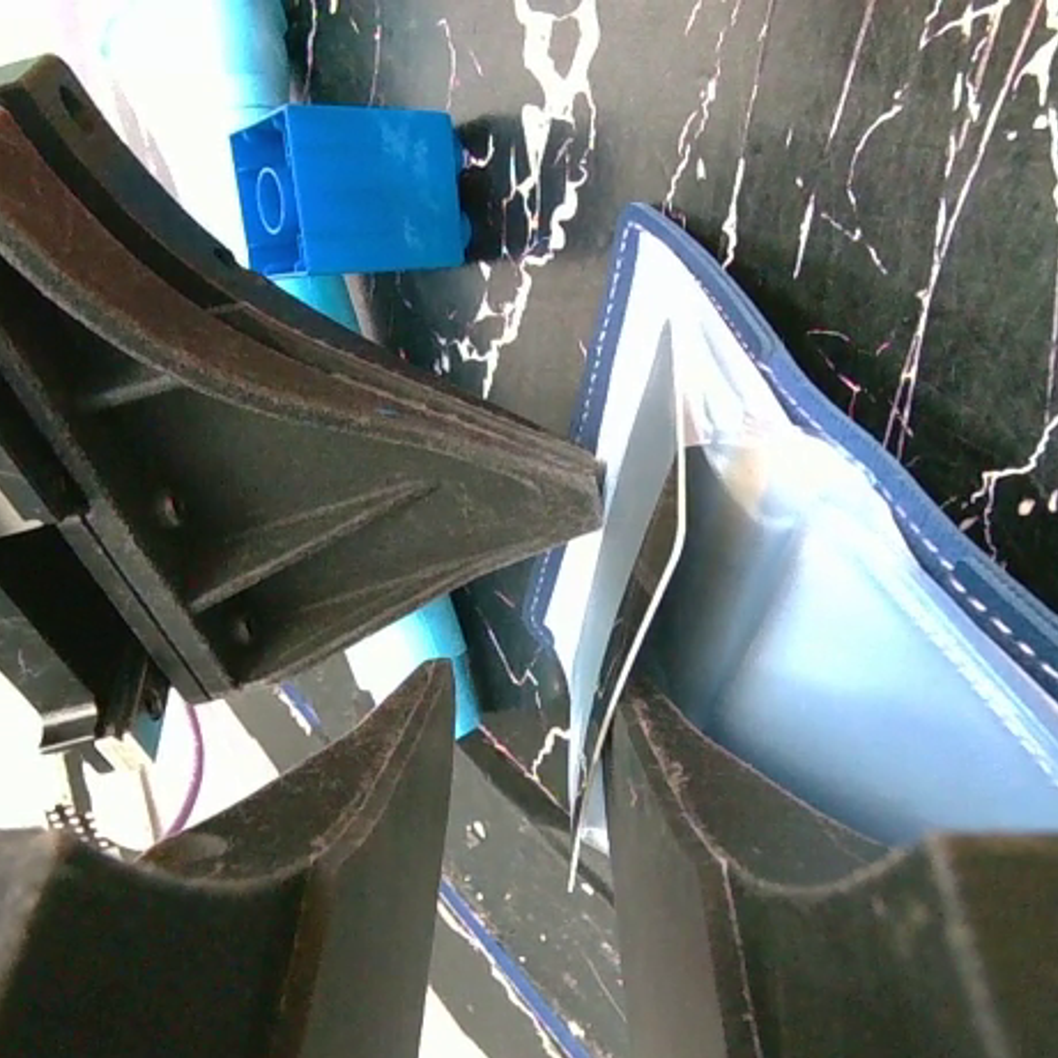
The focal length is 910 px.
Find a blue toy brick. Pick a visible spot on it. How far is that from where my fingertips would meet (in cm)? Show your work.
Where the fingertips would meet: at (525, 681), depth ~ 14.9 cm
Blue toy brick: at (346, 189), depth ~ 18.2 cm
Ahead = object depth - fingertip depth = 18.2 - 14.9 = 3.3 cm
Right of the fingertips ~ -3.7 cm
Down from the fingertips ~ -9.5 cm
Total distance = sqrt(ahead**2 + right**2 + down**2) = sqrt(3.3**2 + (-3.7)**2 + (-9.5)**2) = 10.7 cm
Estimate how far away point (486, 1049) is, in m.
0.313
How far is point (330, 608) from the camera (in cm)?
17.5
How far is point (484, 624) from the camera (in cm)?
24.3
